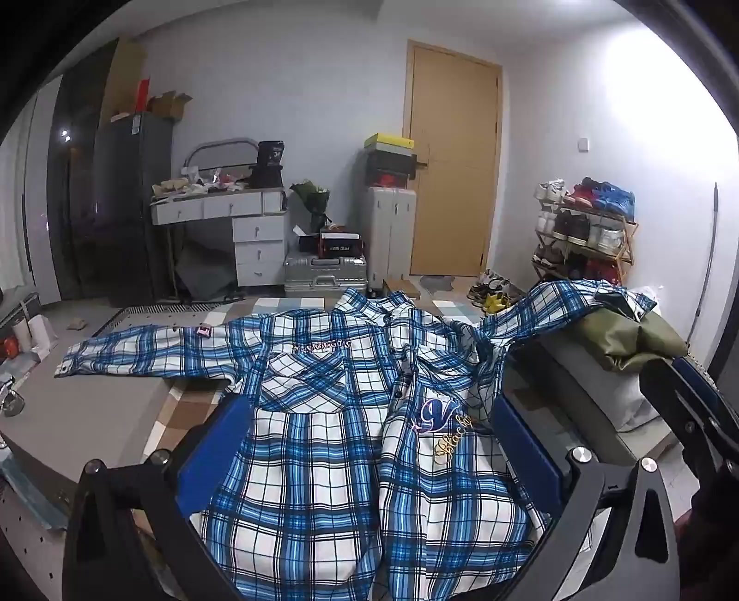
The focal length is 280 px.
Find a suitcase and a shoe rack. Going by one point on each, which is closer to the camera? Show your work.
Suitcase: pixel (311, 276), depth: about 154.8 cm
Shoe rack: pixel (573, 247), depth: about 118.4 cm
Depths: 118.4 < 154.8
Answer: shoe rack
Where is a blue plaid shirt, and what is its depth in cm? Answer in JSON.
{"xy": [363, 482], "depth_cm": 27.6}
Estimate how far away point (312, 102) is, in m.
1.574
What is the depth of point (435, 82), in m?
1.620
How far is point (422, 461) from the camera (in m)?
0.303
